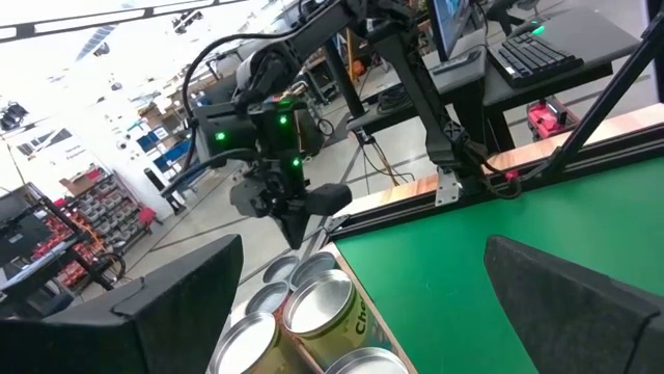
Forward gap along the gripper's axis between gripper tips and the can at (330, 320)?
4.4 inches.
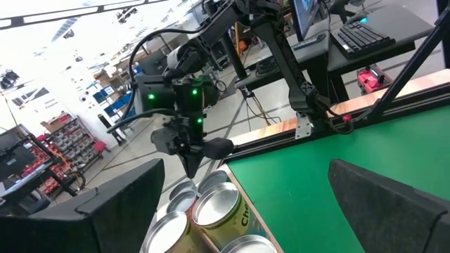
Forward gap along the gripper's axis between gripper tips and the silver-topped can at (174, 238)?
4.6 inches.
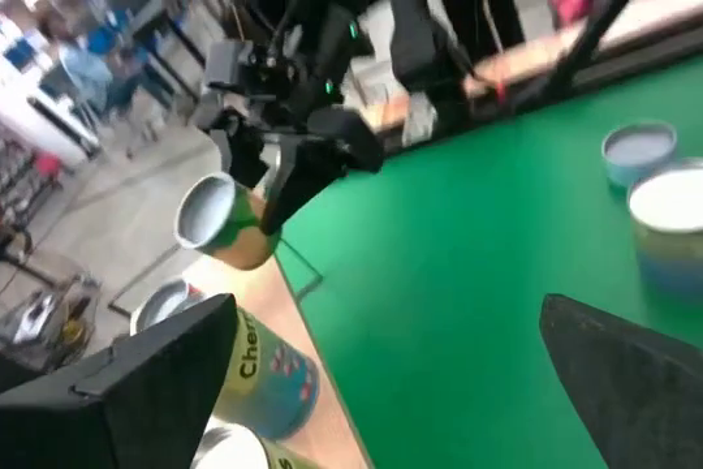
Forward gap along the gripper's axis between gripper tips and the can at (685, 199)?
7.9 inches.
